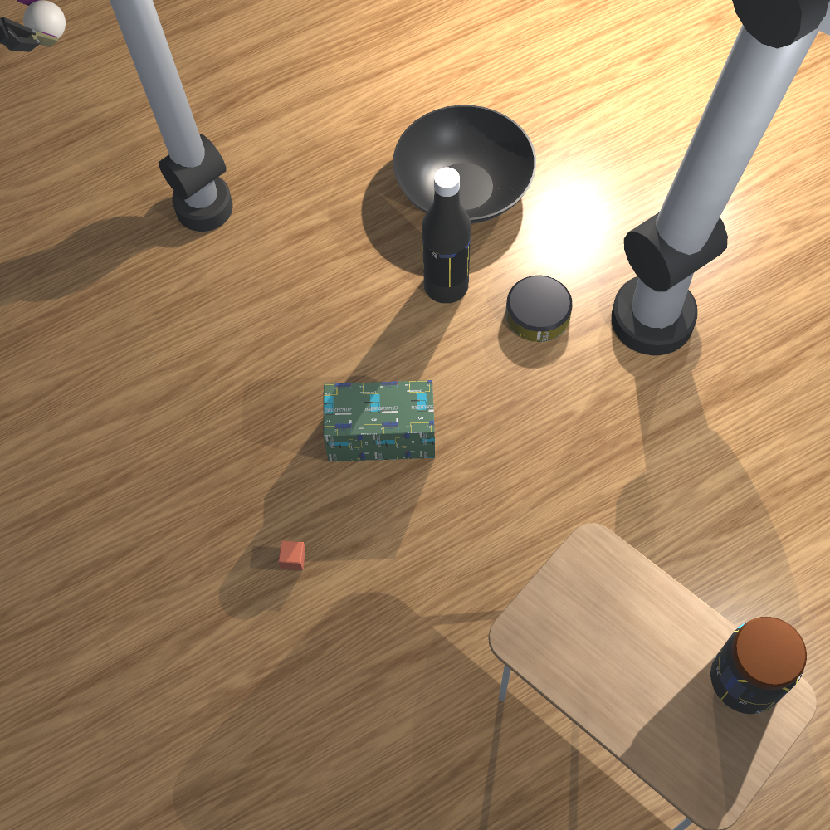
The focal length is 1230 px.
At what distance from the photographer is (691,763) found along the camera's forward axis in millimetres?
1150

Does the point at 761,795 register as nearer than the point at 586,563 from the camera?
No

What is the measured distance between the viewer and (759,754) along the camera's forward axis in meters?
1.15

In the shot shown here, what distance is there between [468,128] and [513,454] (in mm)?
491

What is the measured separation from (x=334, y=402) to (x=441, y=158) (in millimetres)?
443

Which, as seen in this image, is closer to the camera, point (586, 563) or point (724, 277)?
point (586, 563)

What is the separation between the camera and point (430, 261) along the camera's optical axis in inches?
61.26

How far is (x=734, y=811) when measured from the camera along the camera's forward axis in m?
1.13

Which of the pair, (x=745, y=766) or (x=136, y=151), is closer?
(x=745, y=766)

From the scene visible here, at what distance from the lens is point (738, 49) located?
3.650 ft

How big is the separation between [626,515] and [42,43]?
1022mm

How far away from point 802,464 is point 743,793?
0.51 m

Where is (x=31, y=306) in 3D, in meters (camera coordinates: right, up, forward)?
(-0.512, 0.144, 1.641)

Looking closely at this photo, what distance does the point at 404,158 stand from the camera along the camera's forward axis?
1690mm

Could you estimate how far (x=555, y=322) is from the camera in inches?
61.96

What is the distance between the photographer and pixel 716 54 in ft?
5.95

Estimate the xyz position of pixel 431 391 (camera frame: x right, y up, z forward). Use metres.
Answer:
(0.020, 0.029, 1.488)
